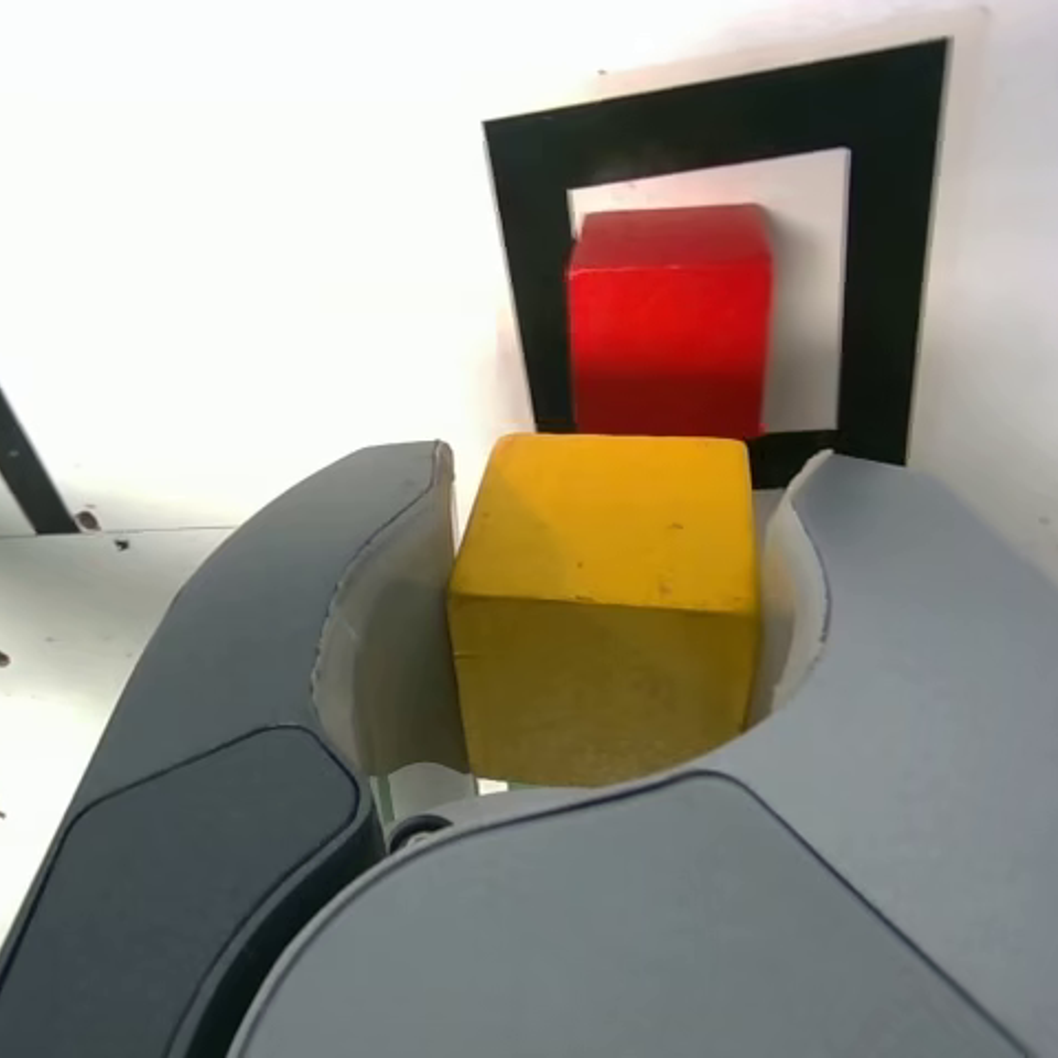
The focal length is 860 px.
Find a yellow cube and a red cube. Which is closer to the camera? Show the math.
Yellow cube: pixel (589, 710), depth ≈ 11.6 cm
Red cube: pixel (668, 285), depth ≈ 17.2 cm
Compare the depths: 11.6 < 17.2
Answer: yellow cube
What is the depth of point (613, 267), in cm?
17.3
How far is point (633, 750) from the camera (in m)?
0.12
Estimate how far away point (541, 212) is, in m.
0.21
